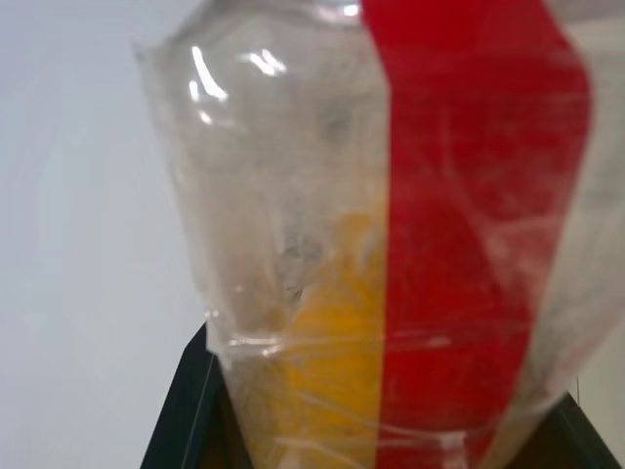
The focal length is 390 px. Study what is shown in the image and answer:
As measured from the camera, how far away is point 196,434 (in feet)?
0.189

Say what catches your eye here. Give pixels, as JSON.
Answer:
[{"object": "red label strip", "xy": [469, 195]}]

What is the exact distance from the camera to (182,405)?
62mm
